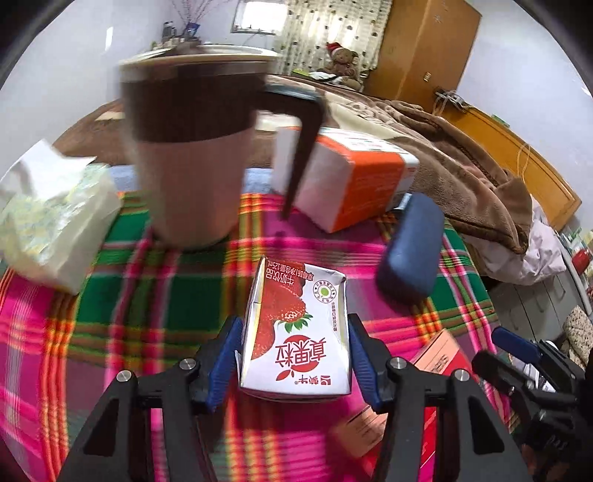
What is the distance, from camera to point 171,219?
0.126 metres

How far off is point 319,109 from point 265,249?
103mm

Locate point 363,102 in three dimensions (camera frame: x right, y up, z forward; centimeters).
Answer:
(45.3, 102.5, 116.9)

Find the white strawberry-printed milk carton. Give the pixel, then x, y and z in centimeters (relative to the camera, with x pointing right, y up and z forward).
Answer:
[297,334], at (0.1, -3.3, 9.7)

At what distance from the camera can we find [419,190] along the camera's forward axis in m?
0.427

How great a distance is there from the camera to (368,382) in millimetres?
75

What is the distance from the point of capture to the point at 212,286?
0.461ft

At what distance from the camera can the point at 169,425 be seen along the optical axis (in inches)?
1.80

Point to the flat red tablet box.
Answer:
[437,356]

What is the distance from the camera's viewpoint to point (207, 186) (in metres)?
0.113

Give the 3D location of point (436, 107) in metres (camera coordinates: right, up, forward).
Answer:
(1.157, 1.238, 1.260)

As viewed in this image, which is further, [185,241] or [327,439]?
[185,241]

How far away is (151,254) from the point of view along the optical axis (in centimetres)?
14.3

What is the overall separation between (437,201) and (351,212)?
16.11 inches

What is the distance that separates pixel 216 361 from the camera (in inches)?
3.18

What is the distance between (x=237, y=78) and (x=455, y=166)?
0.673 metres

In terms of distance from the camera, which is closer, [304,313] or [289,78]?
[304,313]

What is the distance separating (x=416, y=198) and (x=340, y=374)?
0.682 feet

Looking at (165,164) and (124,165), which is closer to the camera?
(165,164)
